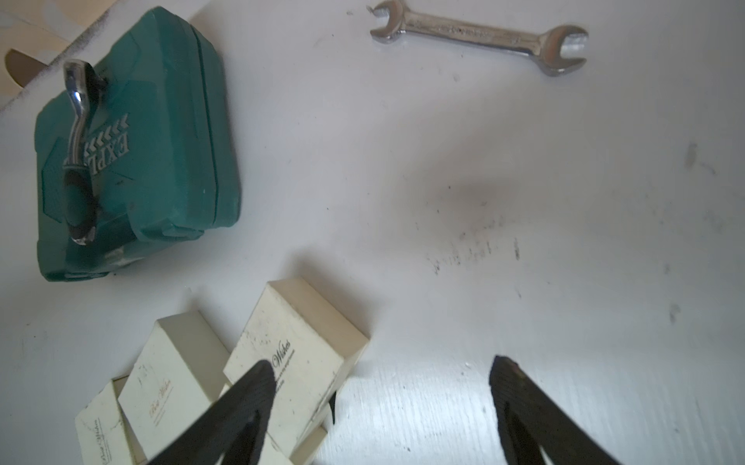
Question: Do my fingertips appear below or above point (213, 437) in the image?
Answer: above

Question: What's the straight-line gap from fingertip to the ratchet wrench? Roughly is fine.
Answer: 319 mm

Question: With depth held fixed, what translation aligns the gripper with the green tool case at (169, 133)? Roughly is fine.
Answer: left: 168 mm and up: 59 mm

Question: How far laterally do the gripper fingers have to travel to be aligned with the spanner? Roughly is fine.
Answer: right: 70 mm

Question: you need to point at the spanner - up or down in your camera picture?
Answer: up

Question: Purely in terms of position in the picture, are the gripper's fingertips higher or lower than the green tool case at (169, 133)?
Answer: lower

